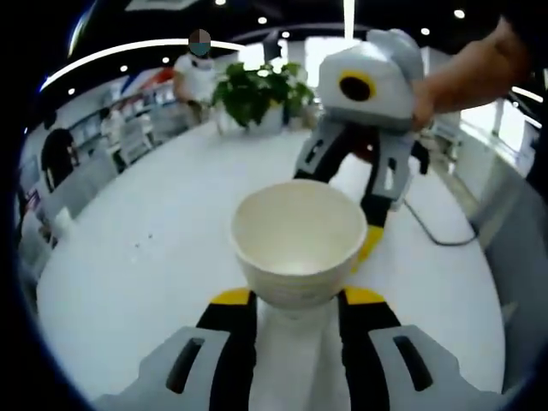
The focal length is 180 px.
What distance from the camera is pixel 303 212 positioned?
137 mm

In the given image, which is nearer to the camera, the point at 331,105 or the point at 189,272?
the point at 331,105

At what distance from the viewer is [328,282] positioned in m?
0.087

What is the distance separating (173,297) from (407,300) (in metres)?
0.293

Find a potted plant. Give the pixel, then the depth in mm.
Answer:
(257, 90), 487 mm

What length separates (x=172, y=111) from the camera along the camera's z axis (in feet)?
9.975

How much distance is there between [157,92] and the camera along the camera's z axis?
115.93 inches

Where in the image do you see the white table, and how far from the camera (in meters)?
(145,248), 0.240 meters

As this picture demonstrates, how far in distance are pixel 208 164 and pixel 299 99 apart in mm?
413

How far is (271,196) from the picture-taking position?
5.02 inches

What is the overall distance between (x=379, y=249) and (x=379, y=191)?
126 mm

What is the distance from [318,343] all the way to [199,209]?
0.300 m

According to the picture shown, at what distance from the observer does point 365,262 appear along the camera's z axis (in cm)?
21.7

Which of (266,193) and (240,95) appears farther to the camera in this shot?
(240,95)

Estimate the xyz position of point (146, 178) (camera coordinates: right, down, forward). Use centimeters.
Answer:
(-49.9, -11.0, 46.4)

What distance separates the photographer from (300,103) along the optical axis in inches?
24.07

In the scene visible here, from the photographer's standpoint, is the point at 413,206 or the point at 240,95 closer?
the point at 413,206

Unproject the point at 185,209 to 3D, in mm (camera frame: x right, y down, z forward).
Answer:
(-217, -3, 320)

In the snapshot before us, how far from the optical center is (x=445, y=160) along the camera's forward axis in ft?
7.208

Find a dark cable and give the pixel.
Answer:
(445, 244)
